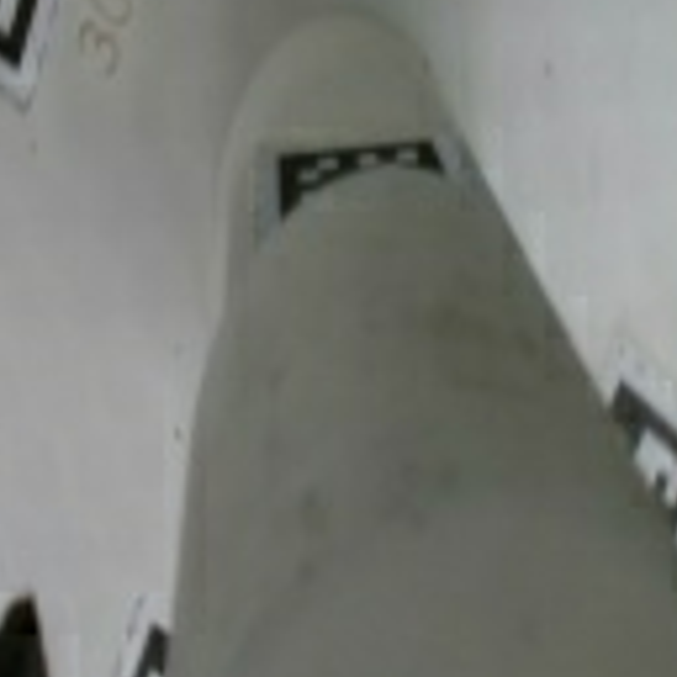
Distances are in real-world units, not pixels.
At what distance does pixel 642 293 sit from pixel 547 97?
2.8 centimetres

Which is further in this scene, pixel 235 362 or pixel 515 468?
pixel 235 362

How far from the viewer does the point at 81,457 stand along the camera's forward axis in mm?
147

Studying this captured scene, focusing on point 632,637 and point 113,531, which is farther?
point 113,531

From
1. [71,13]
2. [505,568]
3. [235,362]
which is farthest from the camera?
[71,13]

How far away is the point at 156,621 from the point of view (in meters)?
0.155

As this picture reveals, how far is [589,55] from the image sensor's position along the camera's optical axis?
14.1 centimetres

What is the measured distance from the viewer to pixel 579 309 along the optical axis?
0.492 feet

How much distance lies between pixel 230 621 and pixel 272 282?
27 millimetres

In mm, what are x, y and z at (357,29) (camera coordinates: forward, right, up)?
(134, 3, 28)

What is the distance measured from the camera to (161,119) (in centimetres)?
13.6

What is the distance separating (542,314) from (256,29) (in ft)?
0.246

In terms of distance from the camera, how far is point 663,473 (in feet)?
0.519

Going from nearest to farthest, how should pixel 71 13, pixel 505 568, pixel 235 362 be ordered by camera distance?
pixel 505 568 < pixel 235 362 < pixel 71 13

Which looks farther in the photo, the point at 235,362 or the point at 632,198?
the point at 632,198

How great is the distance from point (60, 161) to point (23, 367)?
2.2 cm

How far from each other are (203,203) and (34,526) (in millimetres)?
45

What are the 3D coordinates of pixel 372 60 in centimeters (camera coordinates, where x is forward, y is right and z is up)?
(12.9, 0.5, 2.4)

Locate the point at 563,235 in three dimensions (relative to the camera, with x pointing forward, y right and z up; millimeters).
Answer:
(147, 40, 10)

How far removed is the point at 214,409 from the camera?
75 millimetres

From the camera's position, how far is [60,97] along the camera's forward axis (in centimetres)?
13.4

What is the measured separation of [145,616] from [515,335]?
0.348 ft

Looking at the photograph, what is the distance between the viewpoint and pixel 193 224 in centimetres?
14.0
